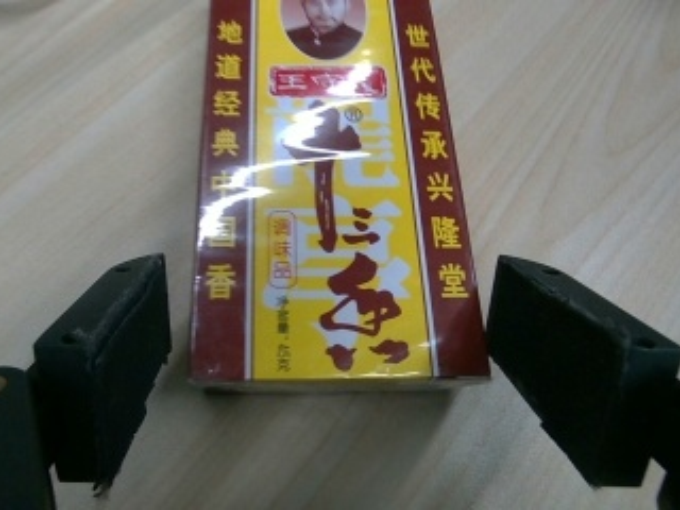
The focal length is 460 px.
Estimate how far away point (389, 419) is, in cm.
11.1
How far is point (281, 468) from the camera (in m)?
0.11
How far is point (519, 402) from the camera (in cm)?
11.3
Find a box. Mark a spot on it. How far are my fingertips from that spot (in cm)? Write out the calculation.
Where the fingertips would meet: pixel (328, 285), depth: about 11.4 cm
Box: pixel (336, 302), depth: about 10.0 cm
Forward = object depth - fingertip depth = 10.0 - 11.4 = -1.4 cm
Right of the fingertips: about 0.1 cm
Down from the fingertips: about 0.3 cm
Straight-line distance = sqrt(forward^2 + right^2 + down^2) = sqrt((-1.4)^2 + 0.1^2 + 0.3^2) = 1.4 cm
